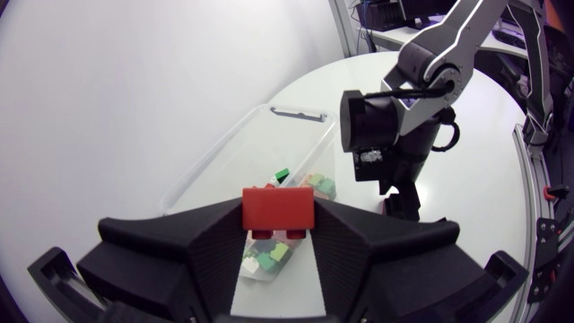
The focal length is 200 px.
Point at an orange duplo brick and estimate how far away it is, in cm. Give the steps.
Pixel: (278, 207)
Opposite edges: (278, 188), (278, 230)
Size in the image = 230 - 188 = 42 px
Actual size ≈ 1.9 cm
Depth = focal length × actual size / size in the image = 200 × 1.9 / 42 = 9.0 cm
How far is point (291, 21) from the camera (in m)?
0.85
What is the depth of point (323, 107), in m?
0.64
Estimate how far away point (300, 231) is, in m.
0.09
